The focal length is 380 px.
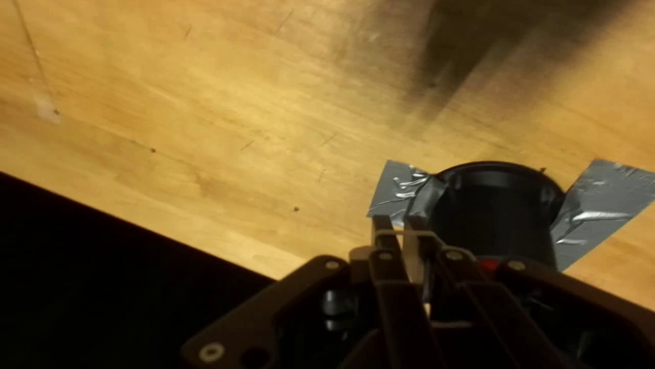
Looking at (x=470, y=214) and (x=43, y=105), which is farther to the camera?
(x=43, y=105)

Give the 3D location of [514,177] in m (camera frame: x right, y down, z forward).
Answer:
(0.121, -0.006, 0.245)

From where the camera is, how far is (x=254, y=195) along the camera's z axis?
340 mm

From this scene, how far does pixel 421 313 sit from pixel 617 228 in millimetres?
247

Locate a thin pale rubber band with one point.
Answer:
[409,232]

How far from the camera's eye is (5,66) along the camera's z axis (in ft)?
0.98

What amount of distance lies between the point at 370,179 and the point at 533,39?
0.14 m

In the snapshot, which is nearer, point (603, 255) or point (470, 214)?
point (470, 214)

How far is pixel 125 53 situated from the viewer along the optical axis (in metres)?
0.26

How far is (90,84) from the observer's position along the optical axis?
11.40 inches

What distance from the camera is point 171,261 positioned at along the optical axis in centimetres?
63.6

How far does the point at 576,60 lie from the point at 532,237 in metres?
0.10

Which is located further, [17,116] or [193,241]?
[193,241]

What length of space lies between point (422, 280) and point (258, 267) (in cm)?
33.2

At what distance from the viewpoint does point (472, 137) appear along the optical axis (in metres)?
0.24

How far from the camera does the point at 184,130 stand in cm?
30.0

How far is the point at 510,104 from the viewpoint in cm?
21.6

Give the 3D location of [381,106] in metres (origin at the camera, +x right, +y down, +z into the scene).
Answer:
(0.033, -0.050, 0.238)
